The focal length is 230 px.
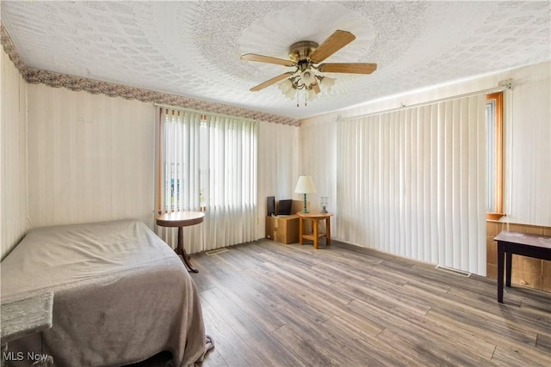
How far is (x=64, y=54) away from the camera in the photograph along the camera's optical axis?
2229 millimetres

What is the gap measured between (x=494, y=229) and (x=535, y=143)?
40.0 inches

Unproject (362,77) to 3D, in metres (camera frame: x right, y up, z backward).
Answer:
(1.04, 1.27, -2.79)

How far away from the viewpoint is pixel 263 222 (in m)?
4.59

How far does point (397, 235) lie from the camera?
3.51 m

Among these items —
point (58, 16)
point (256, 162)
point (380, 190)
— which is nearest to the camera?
point (58, 16)

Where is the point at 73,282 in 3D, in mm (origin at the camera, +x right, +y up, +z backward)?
(-1197, -587, -1381)

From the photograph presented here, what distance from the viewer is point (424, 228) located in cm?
323

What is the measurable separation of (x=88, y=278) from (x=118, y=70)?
2.23m

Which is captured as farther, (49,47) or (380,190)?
(380,190)

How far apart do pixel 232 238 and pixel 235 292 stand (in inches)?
64.8

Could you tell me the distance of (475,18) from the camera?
1.70 metres

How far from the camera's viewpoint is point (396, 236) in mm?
3516

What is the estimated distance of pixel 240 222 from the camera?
4180mm

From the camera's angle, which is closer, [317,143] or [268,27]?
[268,27]

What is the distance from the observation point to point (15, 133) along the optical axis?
2.10 meters

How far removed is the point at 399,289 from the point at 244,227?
2577 mm

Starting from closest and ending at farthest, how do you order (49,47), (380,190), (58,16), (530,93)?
1. (58,16)
2. (49,47)
3. (530,93)
4. (380,190)

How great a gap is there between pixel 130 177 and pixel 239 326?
241cm

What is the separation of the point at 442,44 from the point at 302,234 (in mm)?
3214

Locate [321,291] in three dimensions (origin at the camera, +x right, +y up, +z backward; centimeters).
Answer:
(49, -116, -250)

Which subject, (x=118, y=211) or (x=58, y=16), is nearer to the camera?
(x=58, y=16)

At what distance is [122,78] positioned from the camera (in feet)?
9.23
